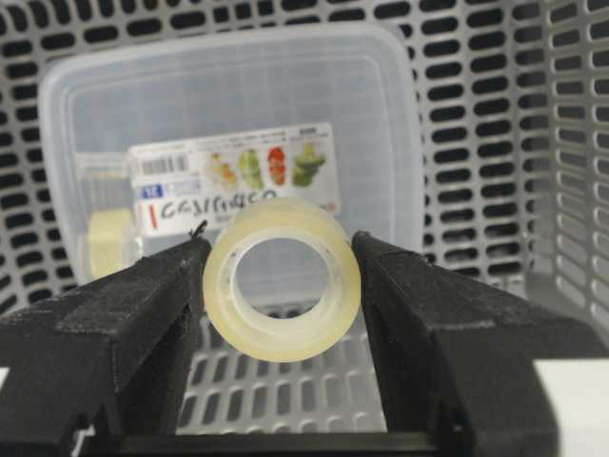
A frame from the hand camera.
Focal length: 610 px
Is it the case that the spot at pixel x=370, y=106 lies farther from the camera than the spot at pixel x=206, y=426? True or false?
false
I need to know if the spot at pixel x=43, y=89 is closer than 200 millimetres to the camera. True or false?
false
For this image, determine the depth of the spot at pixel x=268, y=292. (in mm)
The spot at pixel x=268, y=292 sits about 368 millimetres away.
